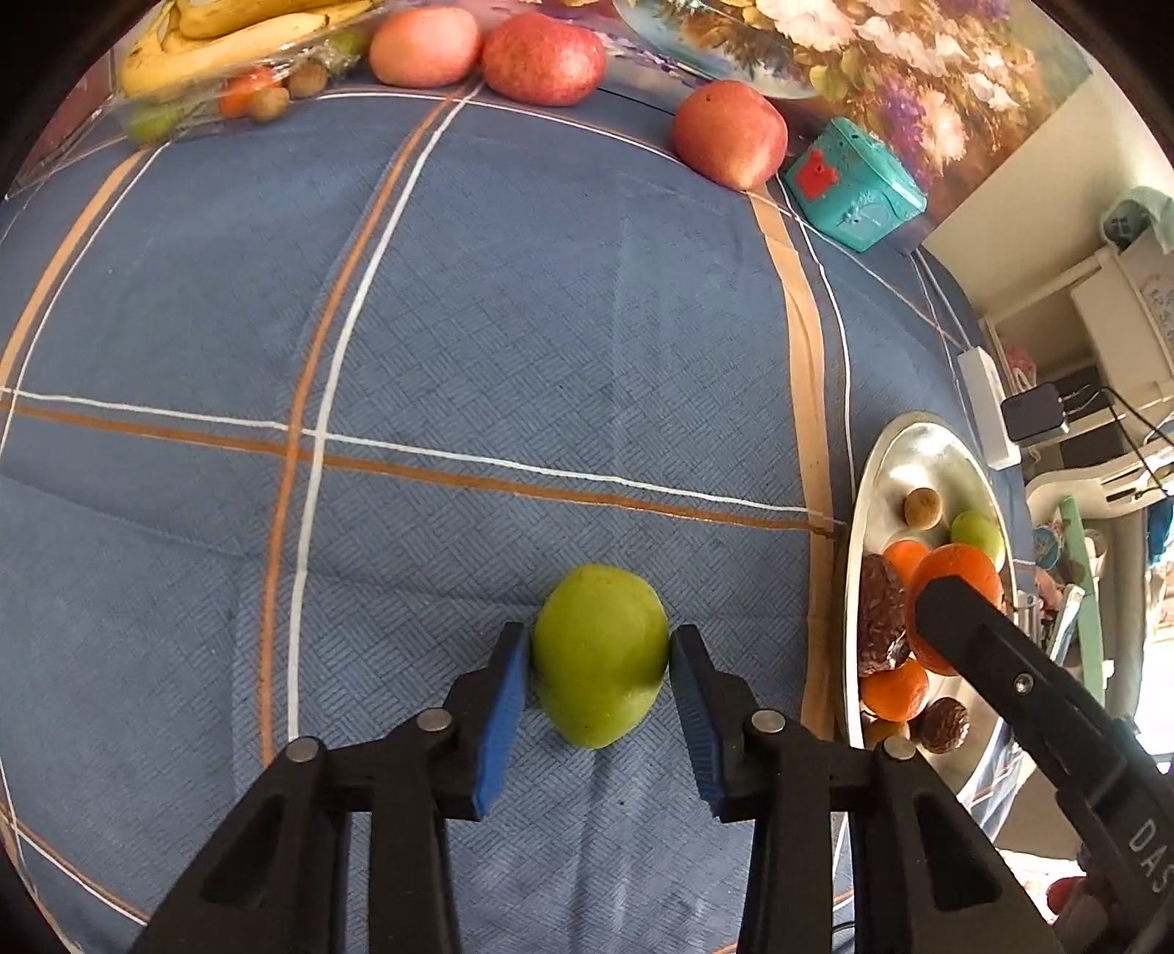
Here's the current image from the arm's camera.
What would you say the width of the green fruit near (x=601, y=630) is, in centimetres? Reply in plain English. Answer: The width across the green fruit near (x=601, y=630) works out to 3.6 centimetres.
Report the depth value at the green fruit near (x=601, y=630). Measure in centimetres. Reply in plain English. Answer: Relative to the camera, the green fruit near (x=601, y=630) sits at a depth of 11.2 centimetres.
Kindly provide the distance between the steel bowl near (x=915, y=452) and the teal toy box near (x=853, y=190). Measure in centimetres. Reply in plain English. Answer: The teal toy box near (x=853, y=190) lies at a distance from the steel bowl near (x=915, y=452) of about 19.4 centimetres.
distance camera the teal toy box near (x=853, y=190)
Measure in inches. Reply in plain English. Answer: Measured from the camera, the teal toy box near (x=853, y=190) is 8.6 inches away.
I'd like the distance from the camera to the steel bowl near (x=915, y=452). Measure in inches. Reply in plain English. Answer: The distance between the lens and the steel bowl near (x=915, y=452) is 8.4 inches.
